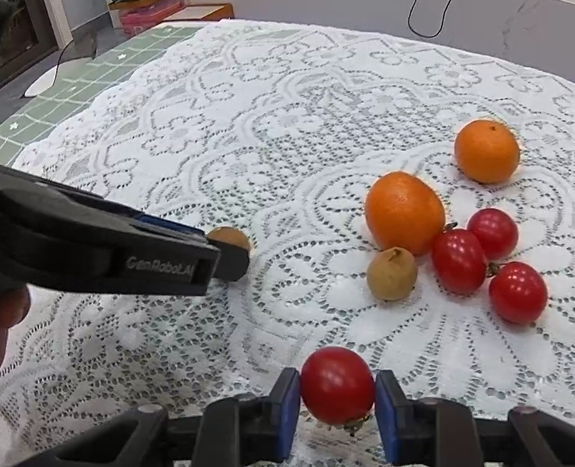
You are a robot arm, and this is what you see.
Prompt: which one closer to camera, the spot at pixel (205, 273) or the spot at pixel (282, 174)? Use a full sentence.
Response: In this photo, of the spot at pixel (205, 273) and the spot at pixel (282, 174), the one closer to the camera is the spot at pixel (205, 273).

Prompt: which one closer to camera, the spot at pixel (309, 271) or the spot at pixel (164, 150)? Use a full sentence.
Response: In this photo, of the spot at pixel (309, 271) and the spot at pixel (164, 150), the one closer to the camera is the spot at pixel (309, 271).

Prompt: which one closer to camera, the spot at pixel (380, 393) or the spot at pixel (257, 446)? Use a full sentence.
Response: In this photo, of the spot at pixel (380, 393) and the spot at pixel (257, 446), the one closer to the camera is the spot at pixel (257, 446).

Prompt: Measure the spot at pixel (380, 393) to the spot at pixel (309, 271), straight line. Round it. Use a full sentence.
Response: The segment joining the spot at pixel (380, 393) and the spot at pixel (309, 271) has a length of 13 centimetres.

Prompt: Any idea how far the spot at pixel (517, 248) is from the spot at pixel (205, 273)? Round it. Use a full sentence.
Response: From the spot at pixel (517, 248) to the spot at pixel (205, 273) it is 19 centimetres.

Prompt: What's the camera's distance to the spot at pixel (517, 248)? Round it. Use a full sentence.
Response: In camera coordinates, the spot at pixel (517, 248) has a depth of 24 centimetres.

